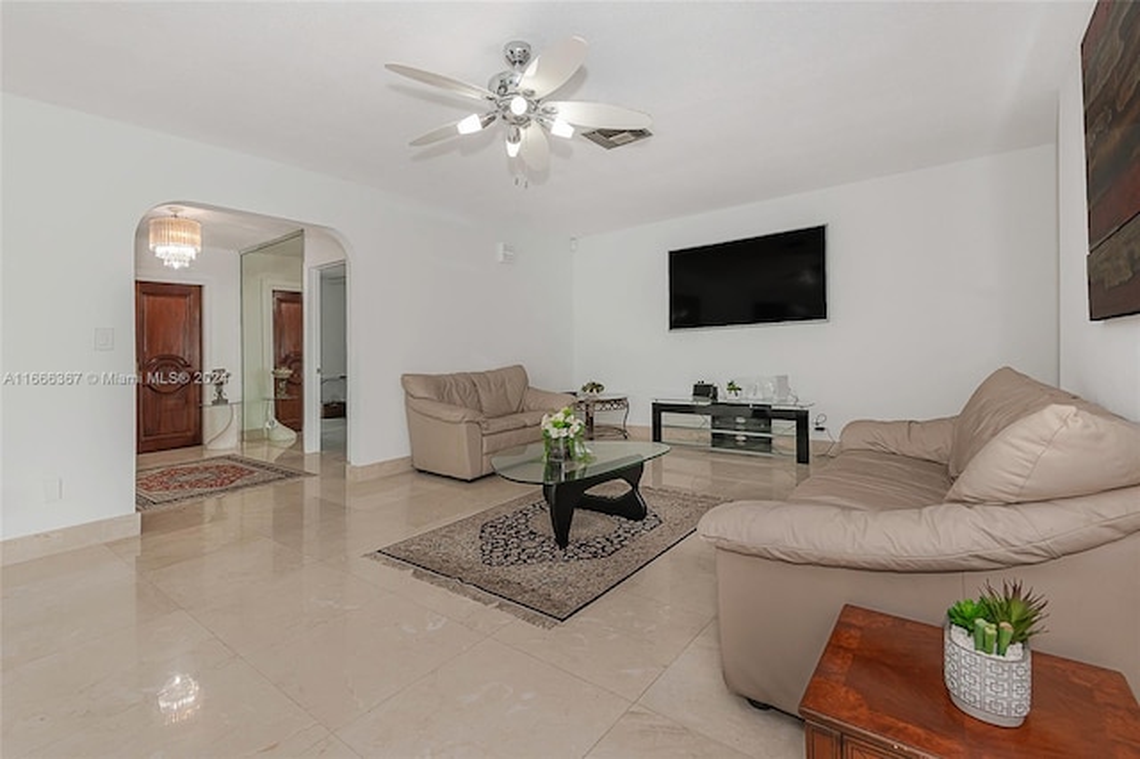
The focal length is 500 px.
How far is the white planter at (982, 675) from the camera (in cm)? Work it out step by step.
Opposite edges: (946, 624), (1021, 725)
Actual size ≈ 22.2 cm
Size in the image = sqrt((1021 - 946)^2 + (725 - 624)^2) = 126 px
Distance = focal length * actual size / size in the image = 500 * 22.2 / 126 = 88.1 cm
